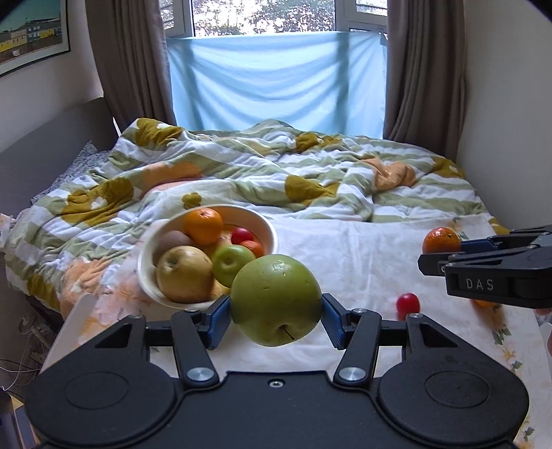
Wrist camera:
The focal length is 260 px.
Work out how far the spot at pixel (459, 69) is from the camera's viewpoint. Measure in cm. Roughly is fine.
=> approx. 82 cm
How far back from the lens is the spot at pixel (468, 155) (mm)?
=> approx. 977 mm
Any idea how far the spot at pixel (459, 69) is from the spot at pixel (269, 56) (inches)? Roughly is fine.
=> approx. 41 in
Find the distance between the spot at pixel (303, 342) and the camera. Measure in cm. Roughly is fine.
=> approx. 26 cm
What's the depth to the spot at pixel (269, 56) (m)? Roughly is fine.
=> approx. 1.17 m
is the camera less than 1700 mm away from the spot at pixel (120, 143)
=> yes
